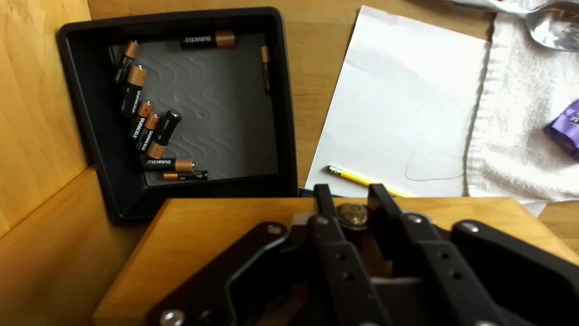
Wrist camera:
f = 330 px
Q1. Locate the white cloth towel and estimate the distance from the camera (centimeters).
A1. (519, 112), 33.3 centimeters

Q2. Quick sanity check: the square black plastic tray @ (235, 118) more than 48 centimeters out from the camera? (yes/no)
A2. no

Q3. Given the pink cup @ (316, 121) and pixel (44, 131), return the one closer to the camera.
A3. This image doesn't seem to have a pink cup in it.

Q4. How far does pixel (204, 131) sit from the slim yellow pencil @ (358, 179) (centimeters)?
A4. About 16.9 centimeters.

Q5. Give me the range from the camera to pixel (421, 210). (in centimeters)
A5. About 17.6 centimeters.

